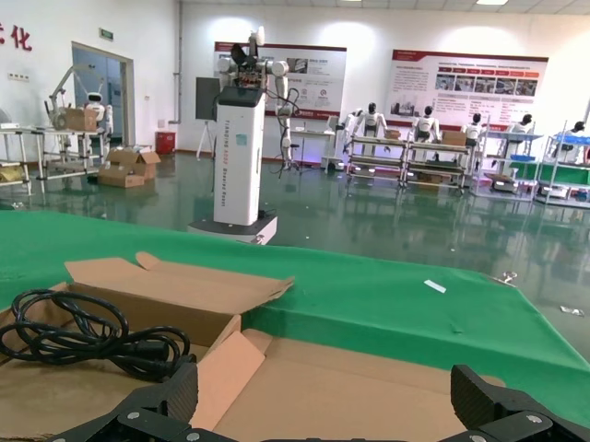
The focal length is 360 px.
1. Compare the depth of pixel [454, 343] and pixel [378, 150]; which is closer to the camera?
pixel [454, 343]
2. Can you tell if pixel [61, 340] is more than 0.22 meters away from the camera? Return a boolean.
true
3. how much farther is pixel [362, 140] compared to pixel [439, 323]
approx. 5.31 meters
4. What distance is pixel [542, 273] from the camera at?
approx. 2.90 meters
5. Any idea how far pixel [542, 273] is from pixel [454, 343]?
approx. 3.02 meters
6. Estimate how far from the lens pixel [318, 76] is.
approx. 6.25 meters
